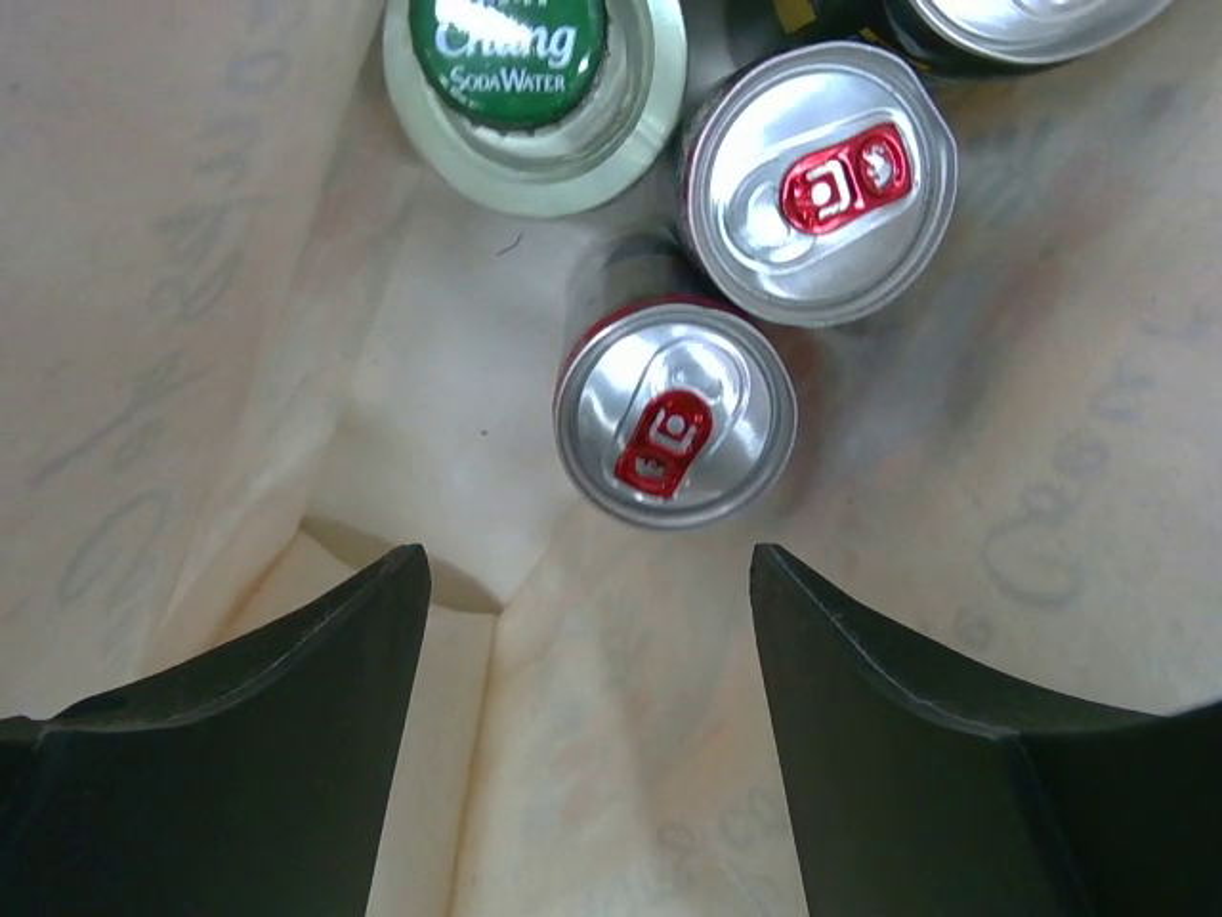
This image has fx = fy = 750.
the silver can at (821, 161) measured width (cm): 5.1
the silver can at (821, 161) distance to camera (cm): 14.0
